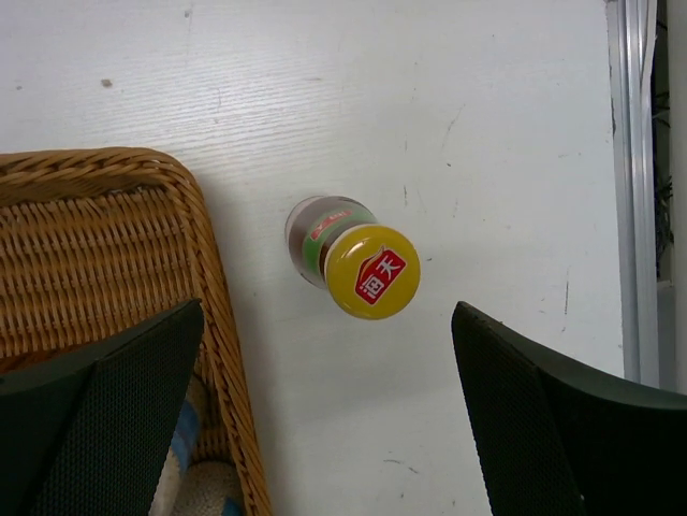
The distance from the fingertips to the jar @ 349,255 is 0.9 inches.
